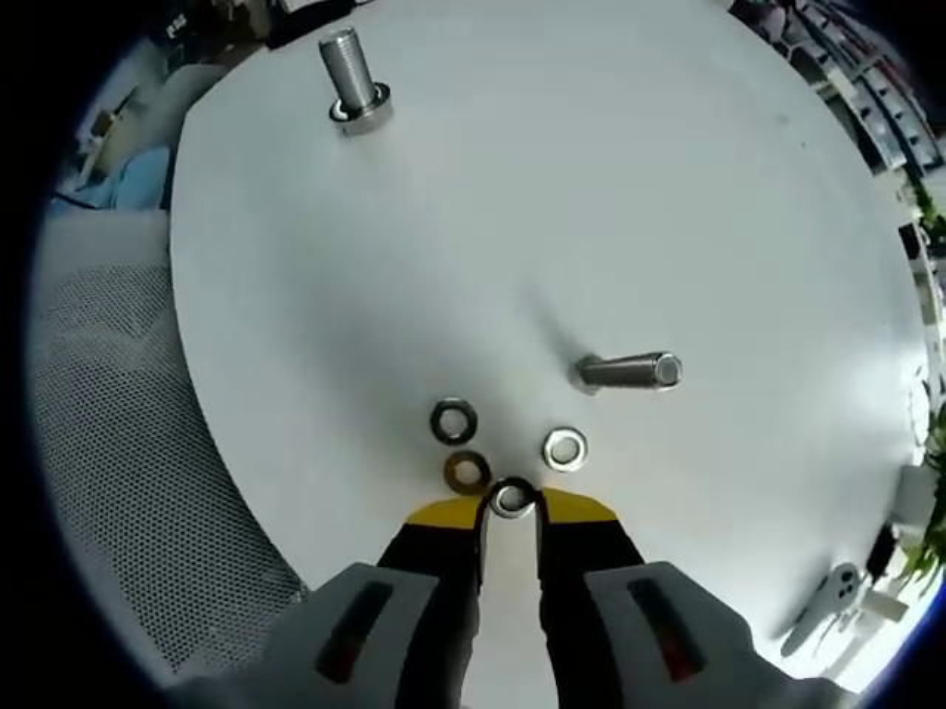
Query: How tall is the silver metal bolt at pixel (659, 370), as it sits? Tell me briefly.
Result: I'd say 58 millimetres.
